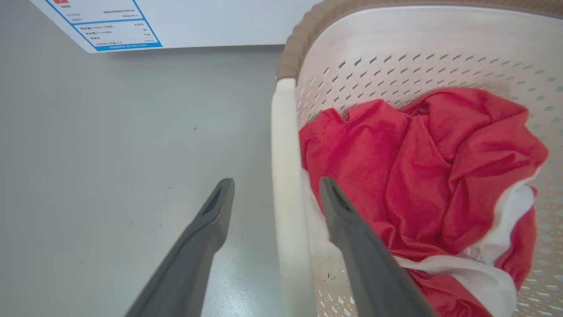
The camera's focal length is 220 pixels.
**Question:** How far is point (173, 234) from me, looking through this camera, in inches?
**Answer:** 8.1 inches

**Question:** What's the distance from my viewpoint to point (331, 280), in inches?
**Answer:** 7.8 inches

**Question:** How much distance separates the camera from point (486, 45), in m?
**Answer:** 0.156 metres

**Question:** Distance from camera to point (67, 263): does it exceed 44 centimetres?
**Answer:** no

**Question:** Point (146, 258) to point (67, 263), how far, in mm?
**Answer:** 76 millimetres

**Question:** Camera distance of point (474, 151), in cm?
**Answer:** 16.8 centimetres

